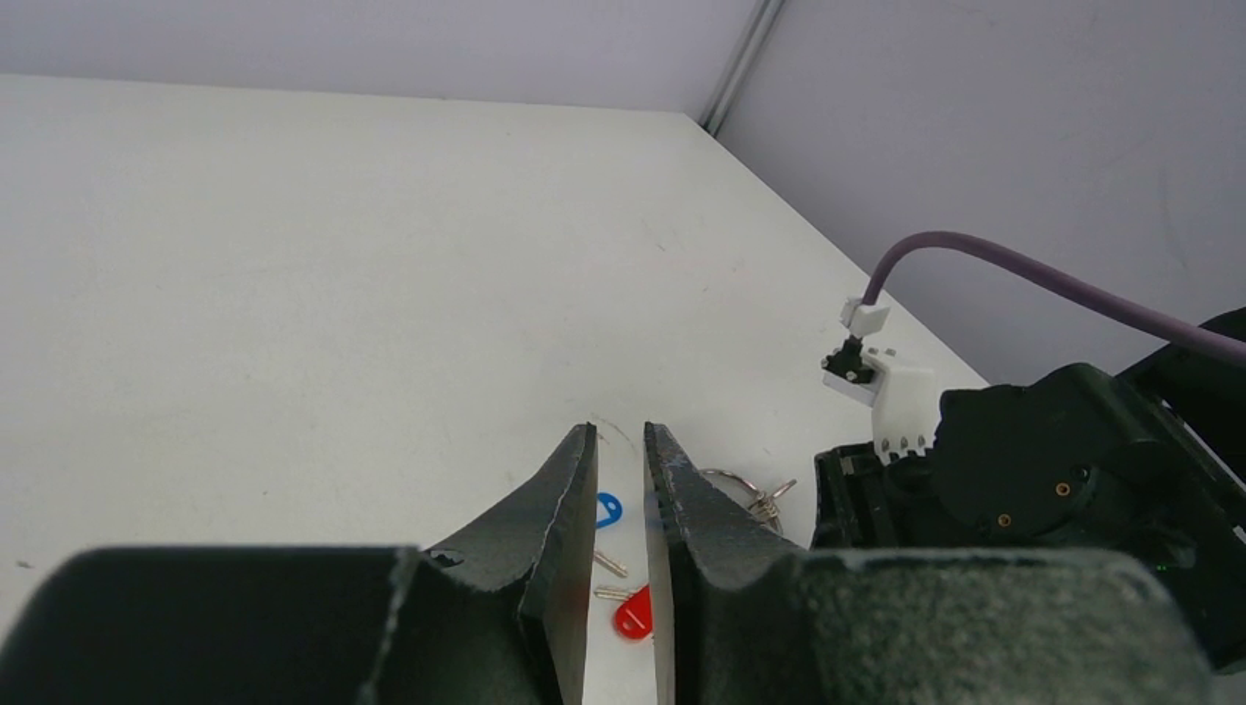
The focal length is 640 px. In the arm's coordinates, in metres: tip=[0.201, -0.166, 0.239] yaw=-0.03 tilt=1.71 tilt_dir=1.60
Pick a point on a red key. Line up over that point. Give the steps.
Red key: at (634, 616)
Spot straight below the gripper: below the image
Offset right in the image: about 0.087 m
Offset up in the image: about 0.072 m
Image right, in the arm's axes = (cos(yaw), sin(yaw)) = (cos(-0.03), sin(-0.03)) = (1.000, -0.030)
Image up, in the arm's axes = (-sin(yaw), cos(yaw)) = (0.030, 1.000)
Move = offset right * image right + offset up * image up = 0.087 * (1.000, -0.030) + 0.072 * (0.030, 1.000) = (0.089, 0.069) m
Goal = tip + move = (0.201, -0.166) + (0.089, 0.069) = (0.290, -0.097) m
Distance to move = sqrt(0.089^2 + 0.069^2) = 0.113 m
Lined up before the move (within 0.02 m)? 0.113 >= 0.02, so no
